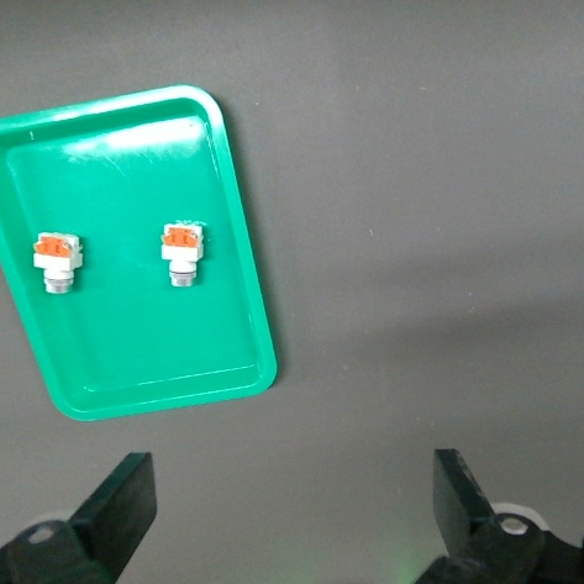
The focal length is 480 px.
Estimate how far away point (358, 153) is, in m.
0.496
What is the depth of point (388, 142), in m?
0.493
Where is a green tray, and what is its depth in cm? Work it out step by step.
Location: (104, 172)
Edges: (85, 102), (152, 410)
Size in pixels = sqrt((152 - 85)**2 + (410 - 102)**2) = 315 px
Actual size ~ 33.5 cm
Distance = focal length * actual size / size in pixels = 480 * 33.5 / 315 = 51.0 cm
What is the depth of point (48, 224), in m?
0.517
